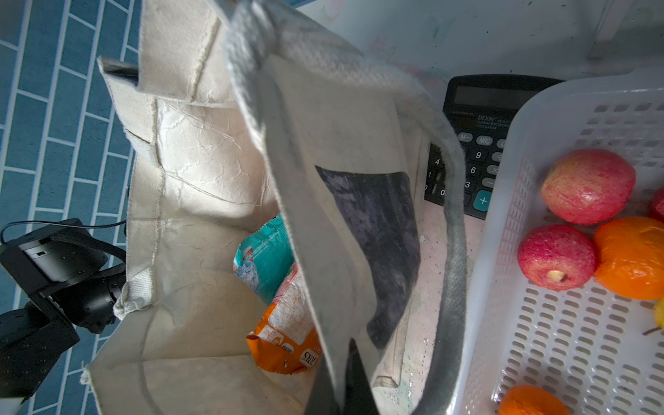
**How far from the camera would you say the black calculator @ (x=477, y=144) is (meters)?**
0.282

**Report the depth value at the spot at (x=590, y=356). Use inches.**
9.0

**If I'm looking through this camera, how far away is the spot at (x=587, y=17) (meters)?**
0.257

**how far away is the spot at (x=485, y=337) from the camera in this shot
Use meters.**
0.220

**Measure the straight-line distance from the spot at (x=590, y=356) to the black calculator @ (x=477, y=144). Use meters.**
0.231

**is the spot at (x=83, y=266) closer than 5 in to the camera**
no

